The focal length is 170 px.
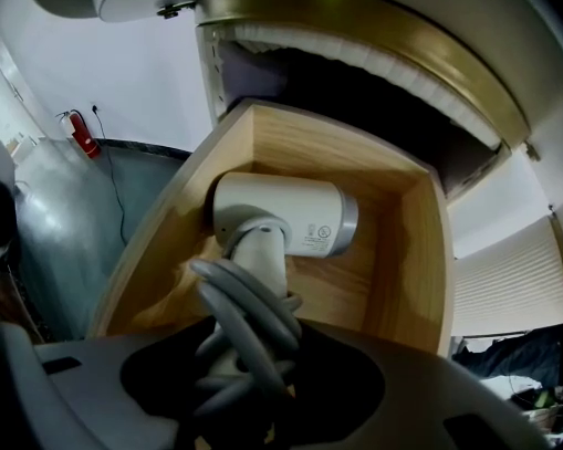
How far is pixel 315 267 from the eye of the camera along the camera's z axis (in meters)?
0.185

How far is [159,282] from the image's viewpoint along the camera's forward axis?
0.312 ft

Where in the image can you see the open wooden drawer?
(423, 258)

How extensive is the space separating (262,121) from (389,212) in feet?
0.613

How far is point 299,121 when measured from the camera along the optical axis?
0.156 meters

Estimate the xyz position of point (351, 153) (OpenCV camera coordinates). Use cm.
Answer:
(7.5, -7.7, 17.0)

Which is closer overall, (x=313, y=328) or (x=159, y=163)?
(x=313, y=328)

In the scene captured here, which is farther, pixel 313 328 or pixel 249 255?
pixel 249 255

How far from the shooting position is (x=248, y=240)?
0.337 feet

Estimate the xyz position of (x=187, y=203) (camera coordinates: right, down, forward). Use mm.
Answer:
(-65, -16, 106)

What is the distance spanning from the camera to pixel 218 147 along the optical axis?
12.2 centimetres

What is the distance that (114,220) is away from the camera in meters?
0.696

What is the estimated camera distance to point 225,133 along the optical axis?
126 millimetres

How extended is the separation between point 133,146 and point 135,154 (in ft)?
0.213

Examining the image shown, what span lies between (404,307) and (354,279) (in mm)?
65

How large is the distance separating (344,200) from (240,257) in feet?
0.283

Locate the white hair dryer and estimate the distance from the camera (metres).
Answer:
[284,216], 0.118 metres

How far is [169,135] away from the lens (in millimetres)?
773
